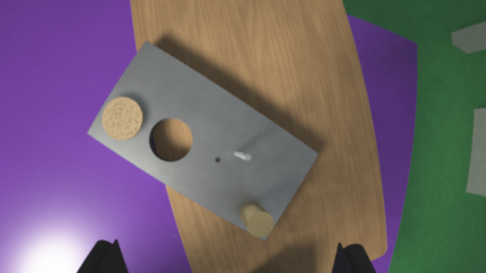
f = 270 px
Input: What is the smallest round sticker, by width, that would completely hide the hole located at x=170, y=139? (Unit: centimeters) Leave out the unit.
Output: 4.3
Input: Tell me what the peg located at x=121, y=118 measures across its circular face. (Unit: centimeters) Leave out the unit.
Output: 4.1
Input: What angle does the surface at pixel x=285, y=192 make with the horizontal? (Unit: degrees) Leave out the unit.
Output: 0
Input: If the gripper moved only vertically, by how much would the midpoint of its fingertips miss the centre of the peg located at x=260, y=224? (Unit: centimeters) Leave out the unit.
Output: 5.4
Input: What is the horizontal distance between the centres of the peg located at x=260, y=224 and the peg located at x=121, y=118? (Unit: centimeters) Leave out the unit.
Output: 16.0
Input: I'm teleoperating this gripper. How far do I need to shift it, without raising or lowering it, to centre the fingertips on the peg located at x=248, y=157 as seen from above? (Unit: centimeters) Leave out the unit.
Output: 4.4
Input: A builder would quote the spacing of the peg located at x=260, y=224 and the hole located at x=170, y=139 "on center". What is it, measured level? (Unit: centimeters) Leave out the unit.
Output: 11.0
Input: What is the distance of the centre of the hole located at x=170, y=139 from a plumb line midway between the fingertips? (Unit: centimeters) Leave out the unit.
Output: 5.7
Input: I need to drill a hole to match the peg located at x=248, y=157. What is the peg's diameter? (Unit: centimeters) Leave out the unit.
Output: 0.5
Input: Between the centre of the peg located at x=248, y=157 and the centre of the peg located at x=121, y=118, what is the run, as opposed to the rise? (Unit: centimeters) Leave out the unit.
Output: 11.8
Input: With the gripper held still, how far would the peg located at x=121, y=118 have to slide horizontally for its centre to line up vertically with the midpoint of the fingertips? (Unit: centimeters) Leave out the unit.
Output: 10.6
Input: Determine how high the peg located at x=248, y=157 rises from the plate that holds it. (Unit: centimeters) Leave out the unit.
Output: 6.0
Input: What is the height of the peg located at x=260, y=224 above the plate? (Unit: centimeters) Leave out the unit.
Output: 4.0
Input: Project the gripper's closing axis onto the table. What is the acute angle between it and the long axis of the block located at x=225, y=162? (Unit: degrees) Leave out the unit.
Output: 33
